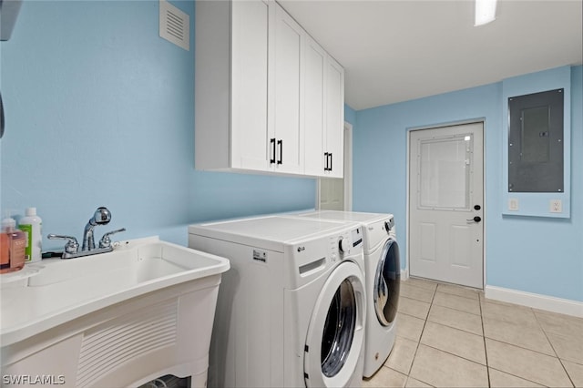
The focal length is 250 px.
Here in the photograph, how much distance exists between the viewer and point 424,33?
195 centimetres

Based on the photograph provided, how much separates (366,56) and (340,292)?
204 cm

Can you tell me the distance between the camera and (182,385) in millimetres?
1375

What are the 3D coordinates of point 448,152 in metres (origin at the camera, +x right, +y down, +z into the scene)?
(2.02, -0.53, 3.23)

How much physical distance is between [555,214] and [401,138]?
5.75 feet

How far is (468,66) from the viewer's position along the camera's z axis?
97.3 inches

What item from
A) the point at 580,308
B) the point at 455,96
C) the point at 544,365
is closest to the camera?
the point at 544,365

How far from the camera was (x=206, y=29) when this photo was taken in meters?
1.46

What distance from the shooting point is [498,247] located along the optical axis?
2820mm

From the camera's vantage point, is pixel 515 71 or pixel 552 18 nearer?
pixel 552 18

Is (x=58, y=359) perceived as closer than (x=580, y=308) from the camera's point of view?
Yes

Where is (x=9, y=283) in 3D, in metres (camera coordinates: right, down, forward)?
(-0.87, 0.28, 0.78)

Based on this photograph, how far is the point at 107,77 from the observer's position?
1.18 m

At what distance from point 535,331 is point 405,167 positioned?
6.77 feet

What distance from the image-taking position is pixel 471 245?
3084 mm

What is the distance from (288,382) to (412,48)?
8.33ft

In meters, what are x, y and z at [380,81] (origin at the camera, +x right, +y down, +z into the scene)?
(1.00, -1.26, 2.82)

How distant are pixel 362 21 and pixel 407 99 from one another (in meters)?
1.88

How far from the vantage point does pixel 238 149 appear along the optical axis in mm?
1380

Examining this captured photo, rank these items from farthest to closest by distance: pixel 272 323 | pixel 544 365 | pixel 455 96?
1. pixel 455 96
2. pixel 544 365
3. pixel 272 323

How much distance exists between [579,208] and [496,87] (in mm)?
1472

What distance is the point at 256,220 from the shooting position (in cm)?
174

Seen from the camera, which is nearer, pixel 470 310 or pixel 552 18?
pixel 552 18
